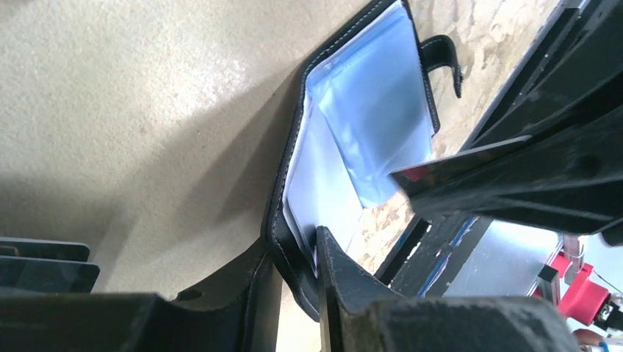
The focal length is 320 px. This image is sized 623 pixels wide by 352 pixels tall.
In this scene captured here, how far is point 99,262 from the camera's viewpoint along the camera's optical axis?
12.3cm

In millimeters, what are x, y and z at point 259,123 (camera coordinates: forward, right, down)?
(144, -26, -25)

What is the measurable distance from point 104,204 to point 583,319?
1076 mm

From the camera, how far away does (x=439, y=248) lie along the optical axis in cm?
30.4

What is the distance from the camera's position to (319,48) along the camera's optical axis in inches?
5.83

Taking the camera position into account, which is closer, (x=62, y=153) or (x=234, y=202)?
(x=62, y=153)

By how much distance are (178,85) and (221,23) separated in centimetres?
2.9

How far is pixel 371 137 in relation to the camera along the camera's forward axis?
16.8 cm

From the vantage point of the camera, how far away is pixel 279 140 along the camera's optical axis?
0.505 feet

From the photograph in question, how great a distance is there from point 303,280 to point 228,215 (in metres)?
0.053

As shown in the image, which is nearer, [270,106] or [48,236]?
[48,236]

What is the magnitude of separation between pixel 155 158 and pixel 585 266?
41.41 inches

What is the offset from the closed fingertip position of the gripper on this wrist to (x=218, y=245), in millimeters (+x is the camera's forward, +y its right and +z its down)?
(6, -40, 8)

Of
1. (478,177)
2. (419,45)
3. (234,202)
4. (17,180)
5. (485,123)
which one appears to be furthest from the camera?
(485,123)

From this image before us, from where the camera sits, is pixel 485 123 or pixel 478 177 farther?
pixel 485 123

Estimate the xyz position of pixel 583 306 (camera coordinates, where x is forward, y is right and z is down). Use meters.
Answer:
(0.790, 0.677, 0.323)

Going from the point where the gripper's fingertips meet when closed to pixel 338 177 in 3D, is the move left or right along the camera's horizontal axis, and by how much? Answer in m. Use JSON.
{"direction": "right", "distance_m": 0.019}

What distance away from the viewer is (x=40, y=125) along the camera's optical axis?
9.7 cm

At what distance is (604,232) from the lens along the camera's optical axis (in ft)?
0.433

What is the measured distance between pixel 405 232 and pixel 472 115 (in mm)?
113

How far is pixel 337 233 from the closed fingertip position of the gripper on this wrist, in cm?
3.1

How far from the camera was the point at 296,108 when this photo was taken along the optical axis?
0.143 metres

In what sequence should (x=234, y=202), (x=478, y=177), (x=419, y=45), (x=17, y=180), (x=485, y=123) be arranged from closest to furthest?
(x=17, y=180), (x=478, y=177), (x=234, y=202), (x=419, y=45), (x=485, y=123)

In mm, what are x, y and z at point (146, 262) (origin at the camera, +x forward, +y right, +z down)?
(135, -73, 36)

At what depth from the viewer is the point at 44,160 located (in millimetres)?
101

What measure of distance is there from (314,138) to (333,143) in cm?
1.5

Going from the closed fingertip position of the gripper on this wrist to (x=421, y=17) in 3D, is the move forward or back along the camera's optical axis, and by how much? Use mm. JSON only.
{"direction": "forward", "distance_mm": 35}
